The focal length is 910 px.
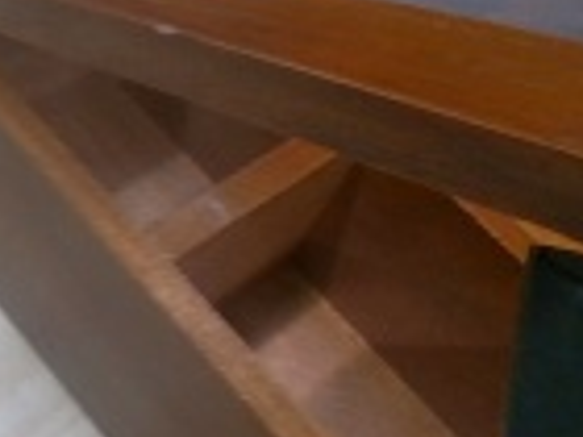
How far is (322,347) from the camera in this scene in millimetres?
209

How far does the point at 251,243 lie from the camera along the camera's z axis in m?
0.198

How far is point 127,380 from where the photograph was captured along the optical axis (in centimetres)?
16.5

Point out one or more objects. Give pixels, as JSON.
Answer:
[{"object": "raised lid", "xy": [393, 76]}]

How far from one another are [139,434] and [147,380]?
0.59 inches

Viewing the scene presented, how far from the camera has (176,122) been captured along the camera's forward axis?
200mm

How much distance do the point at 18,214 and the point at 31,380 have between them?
0.117ft

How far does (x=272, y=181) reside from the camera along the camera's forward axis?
7.56 inches

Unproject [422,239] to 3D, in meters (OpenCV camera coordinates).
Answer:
(0.025, 0.004, 0.194)

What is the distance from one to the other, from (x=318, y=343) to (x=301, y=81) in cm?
11.0

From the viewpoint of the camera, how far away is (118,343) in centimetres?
16.2

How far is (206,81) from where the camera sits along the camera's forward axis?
124mm

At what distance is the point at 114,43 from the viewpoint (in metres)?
0.136

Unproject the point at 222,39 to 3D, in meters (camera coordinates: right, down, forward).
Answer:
(-0.009, -0.023, 0.120)
